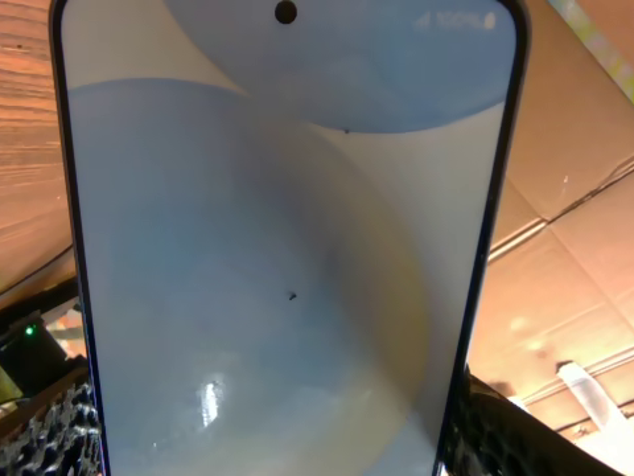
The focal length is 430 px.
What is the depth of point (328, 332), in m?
0.08
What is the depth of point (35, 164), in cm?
29.2
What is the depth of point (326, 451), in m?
0.09
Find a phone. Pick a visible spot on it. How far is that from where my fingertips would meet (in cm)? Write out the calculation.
Where the fingertips would meet: pixel (275, 390), depth ≈ 9.5 cm
Phone: pixel (285, 126), depth ≈ 7.1 cm
Ahead = object depth - fingertip depth = 7.1 - 9.5 = -2.4 cm
Right of the fingertips ≈ 0.2 cm
Down from the fingertips ≈ -5.2 cm
Straight-line distance = √(ahead² + right² + down²) = √((-2.4)² + 0.2² + (-5.2)²) = 5.7 cm
